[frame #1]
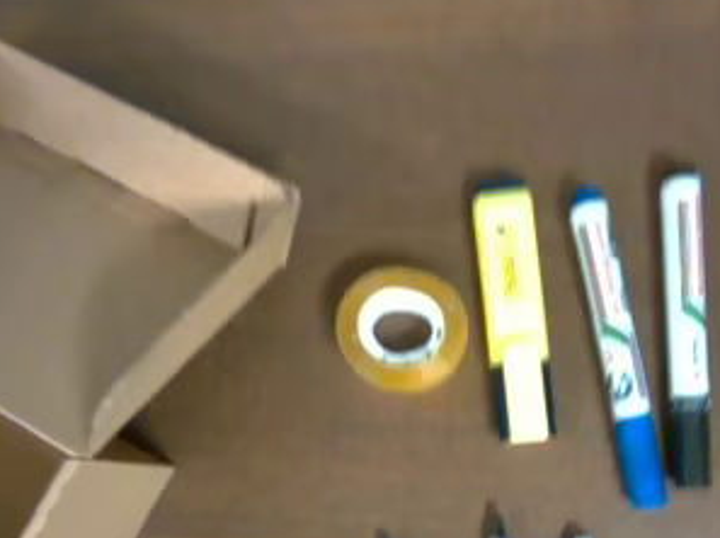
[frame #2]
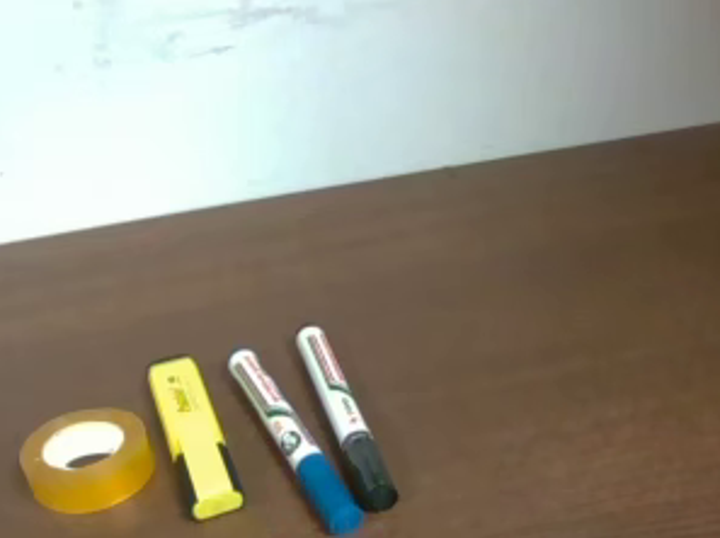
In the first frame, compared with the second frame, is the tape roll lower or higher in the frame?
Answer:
Higher.
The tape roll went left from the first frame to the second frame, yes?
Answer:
Yes.
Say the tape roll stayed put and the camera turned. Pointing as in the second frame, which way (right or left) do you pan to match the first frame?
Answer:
Left.
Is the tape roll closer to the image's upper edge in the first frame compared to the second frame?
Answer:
Yes.
